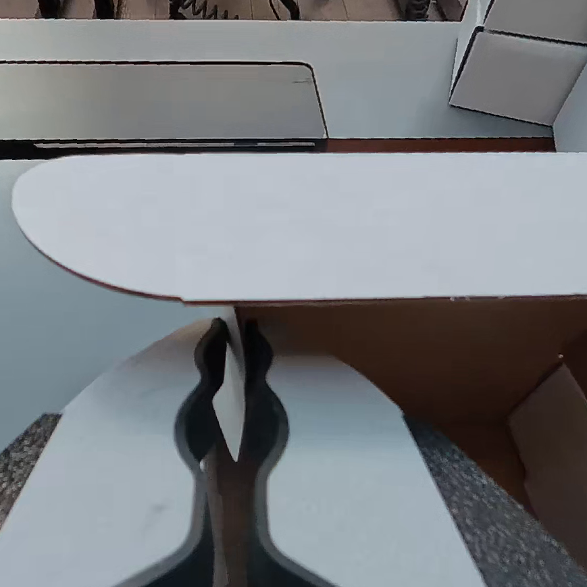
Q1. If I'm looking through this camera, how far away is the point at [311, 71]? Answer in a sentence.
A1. That's 45.2 cm.

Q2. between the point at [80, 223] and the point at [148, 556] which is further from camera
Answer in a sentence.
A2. The point at [80, 223] is further.

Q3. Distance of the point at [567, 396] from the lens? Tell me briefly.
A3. Estimated at 22.0 cm.

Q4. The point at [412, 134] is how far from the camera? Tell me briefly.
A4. Maybe 41.5 cm.

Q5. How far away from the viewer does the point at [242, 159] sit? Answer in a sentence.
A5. That's 11.5 cm.

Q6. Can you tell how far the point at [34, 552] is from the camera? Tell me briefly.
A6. Roughly 6.3 cm from the viewpoint.

